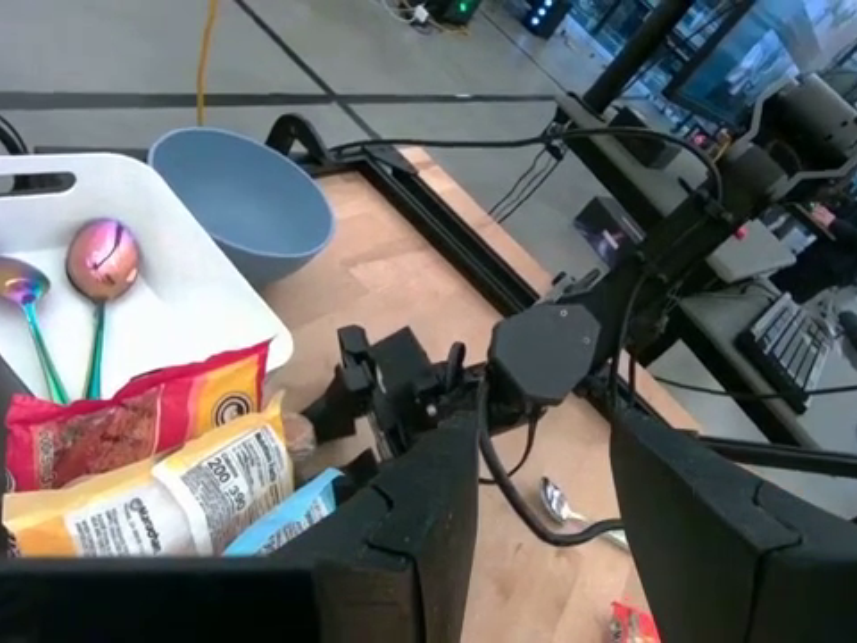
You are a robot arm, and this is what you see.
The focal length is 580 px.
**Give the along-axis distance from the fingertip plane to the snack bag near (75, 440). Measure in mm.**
About 104 millimetres.

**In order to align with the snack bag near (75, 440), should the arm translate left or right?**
Left.

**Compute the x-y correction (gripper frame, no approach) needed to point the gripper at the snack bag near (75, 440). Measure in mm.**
Left 176 millimetres; down 66 millimetres.

